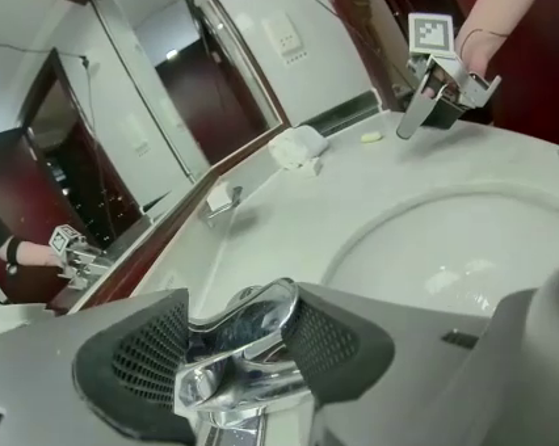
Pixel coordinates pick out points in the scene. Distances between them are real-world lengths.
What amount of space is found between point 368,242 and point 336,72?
0.654 m

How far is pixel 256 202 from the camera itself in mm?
522

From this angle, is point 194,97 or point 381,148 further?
point 194,97

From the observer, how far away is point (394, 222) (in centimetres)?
26.5

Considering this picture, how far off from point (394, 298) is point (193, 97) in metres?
0.914

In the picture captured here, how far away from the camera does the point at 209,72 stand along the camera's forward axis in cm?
62.9

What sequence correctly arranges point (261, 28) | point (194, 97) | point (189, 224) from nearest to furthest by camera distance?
point (189, 224), point (261, 28), point (194, 97)

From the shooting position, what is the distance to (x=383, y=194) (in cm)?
31.8

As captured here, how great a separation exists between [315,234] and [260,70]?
626mm

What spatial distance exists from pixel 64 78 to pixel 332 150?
1339 mm

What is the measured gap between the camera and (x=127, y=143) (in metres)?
0.685

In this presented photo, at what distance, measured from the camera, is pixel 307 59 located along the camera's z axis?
0.570 metres

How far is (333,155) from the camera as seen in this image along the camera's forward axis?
555 millimetres

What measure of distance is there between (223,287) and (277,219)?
0.174m

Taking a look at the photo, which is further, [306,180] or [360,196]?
[306,180]

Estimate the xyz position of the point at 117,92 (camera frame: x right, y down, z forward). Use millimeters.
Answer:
(-686, -558, 553)

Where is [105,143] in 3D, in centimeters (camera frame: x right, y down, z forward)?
(-83.6, -36.7, 67.5)

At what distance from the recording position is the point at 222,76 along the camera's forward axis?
2.104 feet

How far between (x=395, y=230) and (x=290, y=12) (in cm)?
76.5

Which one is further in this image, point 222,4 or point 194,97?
point 194,97

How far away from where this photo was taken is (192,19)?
0.495m

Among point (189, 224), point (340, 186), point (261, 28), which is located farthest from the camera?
point (261, 28)

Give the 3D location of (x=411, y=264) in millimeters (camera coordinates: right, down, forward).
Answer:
(142, 47, 206)
